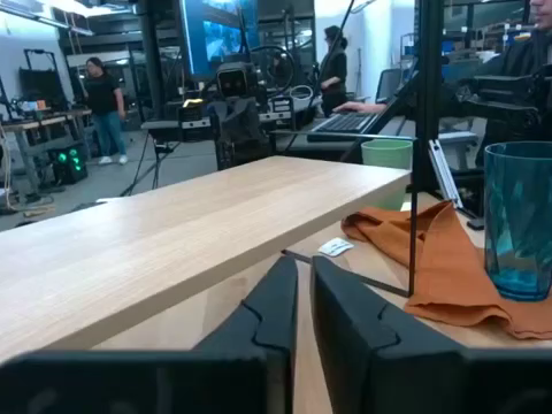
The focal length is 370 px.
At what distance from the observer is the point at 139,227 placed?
271mm

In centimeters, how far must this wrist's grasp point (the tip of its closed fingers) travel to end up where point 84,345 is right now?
11.8

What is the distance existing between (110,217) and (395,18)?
5.368m

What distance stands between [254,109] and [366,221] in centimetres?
24.4

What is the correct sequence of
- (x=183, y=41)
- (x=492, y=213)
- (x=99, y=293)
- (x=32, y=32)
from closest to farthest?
(x=99, y=293), (x=492, y=213), (x=183, y=41), (x=32, y=32)

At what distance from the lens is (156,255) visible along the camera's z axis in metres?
0.224

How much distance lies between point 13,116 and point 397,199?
4969 millimetres

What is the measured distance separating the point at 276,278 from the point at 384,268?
425mm

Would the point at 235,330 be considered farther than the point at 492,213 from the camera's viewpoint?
No

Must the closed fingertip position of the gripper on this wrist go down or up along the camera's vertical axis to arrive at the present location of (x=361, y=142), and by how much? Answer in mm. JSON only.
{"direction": "up", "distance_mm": 152}

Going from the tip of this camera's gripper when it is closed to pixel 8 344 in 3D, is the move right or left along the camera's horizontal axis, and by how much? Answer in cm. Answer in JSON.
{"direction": "left", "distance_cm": 11.9}

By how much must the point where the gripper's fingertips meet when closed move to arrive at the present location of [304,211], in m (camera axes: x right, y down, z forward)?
(0.013, -0.017, 0.180)

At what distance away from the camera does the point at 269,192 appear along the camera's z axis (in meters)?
0.340

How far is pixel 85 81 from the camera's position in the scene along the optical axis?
4748mm

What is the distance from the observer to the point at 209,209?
301mm

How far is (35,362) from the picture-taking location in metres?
0.034

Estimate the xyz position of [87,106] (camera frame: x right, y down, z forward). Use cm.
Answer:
(-250.1, -133.6, 487.8)

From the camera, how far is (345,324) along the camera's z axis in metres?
0.072

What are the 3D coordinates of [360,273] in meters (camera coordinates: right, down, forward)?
(0.107, 0.085, 0.476)

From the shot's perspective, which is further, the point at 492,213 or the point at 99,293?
the point at 492,213

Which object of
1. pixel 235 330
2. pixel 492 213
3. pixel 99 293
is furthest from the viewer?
pixel 492 213

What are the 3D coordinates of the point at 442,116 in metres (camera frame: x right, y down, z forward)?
(0.351, -0.191, 0.793)

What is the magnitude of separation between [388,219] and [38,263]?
0.476m

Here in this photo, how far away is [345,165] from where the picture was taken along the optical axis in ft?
1.380

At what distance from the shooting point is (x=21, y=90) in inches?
172.01

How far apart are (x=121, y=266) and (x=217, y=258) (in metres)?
0.056
